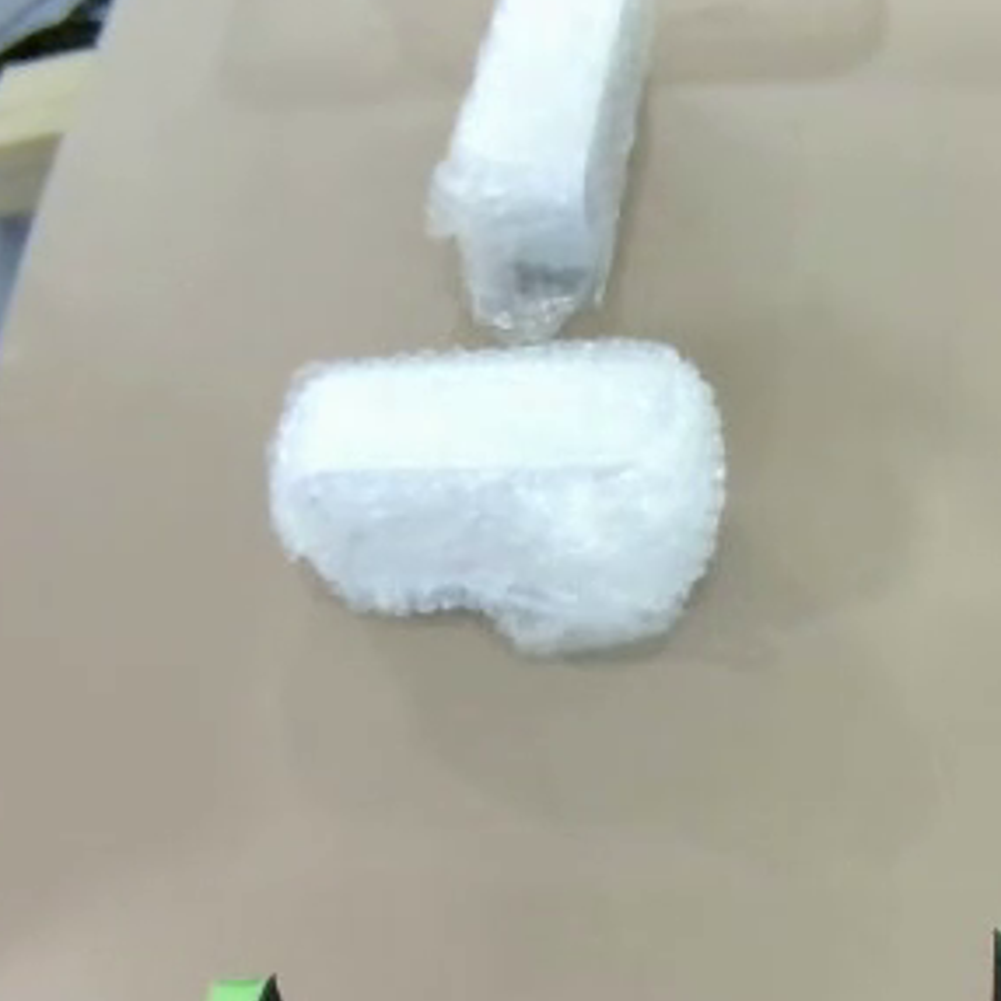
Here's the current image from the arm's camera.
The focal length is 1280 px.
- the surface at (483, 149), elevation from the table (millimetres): 77
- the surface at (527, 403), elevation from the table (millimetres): 84
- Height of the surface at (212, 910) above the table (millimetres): 0
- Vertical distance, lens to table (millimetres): 439
